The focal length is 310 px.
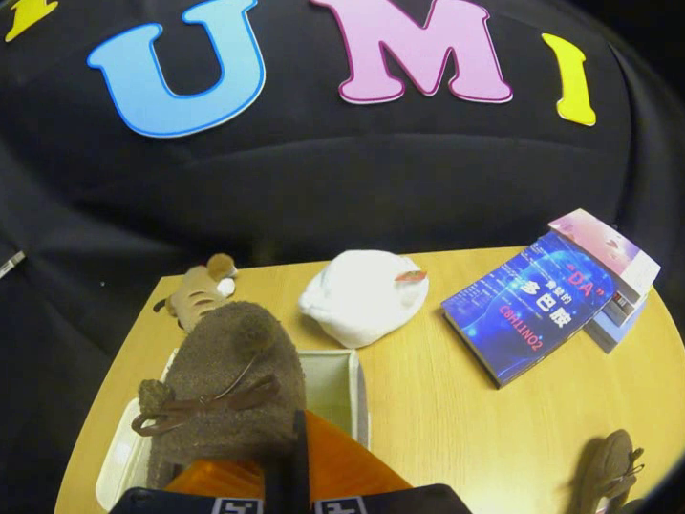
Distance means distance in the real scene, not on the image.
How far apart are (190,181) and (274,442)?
57.8cm

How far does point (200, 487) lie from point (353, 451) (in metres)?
0.06

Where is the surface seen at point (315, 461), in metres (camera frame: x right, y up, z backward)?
(-0.006, -0.081, -0.086)

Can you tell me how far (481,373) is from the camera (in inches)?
14.67

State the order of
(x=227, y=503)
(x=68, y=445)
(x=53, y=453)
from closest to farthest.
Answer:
1. (x=227, y=503)
2. (x=53, y=453)
3. (x=68, y=445)

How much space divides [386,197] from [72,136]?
675 mm

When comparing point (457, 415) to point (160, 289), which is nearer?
point (457, 415)

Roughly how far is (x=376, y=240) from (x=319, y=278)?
0.25 meters

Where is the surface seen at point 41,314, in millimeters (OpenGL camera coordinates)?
(-778, -147, -522)

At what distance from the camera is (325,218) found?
622mm

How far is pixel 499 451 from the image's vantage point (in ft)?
0.89

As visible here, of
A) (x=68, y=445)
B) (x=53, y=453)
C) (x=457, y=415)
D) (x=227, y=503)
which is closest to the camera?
(x=227, y=503)

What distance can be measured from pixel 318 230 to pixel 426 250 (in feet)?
0.80

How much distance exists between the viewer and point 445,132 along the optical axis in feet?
1.73

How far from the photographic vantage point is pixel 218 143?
50.2 centimetres

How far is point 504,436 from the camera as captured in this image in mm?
287

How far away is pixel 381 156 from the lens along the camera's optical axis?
550 mm

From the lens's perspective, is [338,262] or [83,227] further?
[83,227]

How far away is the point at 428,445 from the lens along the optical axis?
0.30m

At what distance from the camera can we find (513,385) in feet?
1.13

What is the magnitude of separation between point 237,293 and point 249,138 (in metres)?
0.33

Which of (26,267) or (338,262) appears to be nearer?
(338,262)

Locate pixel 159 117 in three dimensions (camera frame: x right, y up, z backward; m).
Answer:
(-0.314, 0.306, -0.448)
